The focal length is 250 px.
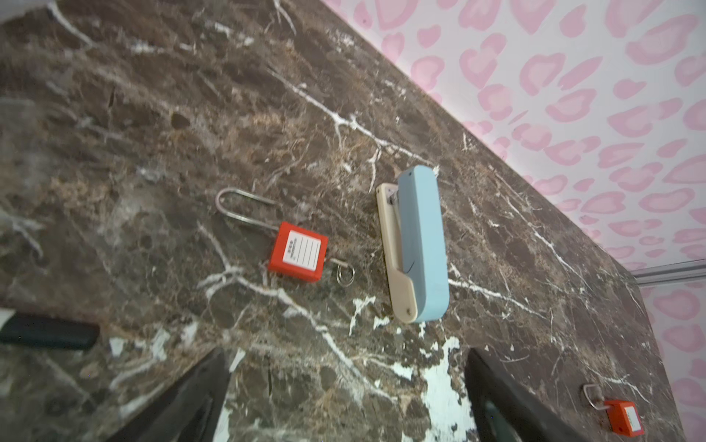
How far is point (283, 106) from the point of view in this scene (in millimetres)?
289

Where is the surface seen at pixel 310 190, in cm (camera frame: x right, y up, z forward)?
(-3.6, 3.0, 26.6)

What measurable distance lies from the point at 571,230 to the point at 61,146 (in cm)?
81.2

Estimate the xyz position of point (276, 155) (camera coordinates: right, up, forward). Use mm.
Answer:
(-71, 64, 262)

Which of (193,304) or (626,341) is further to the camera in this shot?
(626,341)

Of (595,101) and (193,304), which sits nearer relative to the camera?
(193,304)

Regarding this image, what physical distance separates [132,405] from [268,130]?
234mm

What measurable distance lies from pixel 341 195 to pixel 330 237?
5.2 cm

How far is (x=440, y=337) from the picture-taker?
28.0cm

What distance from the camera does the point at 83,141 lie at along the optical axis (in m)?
0.187

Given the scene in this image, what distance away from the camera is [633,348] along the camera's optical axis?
49.6cm

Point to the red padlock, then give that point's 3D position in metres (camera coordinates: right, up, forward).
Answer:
(298,253), at (-0.039, -0.026, 0.215)

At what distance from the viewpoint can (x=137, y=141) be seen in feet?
0.671

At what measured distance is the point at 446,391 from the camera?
0.852 feet

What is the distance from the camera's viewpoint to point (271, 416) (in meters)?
0.183

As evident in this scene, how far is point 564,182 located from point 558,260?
184 mm

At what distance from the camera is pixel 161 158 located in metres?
0.209

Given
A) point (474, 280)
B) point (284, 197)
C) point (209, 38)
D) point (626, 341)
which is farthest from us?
point (626, 341)
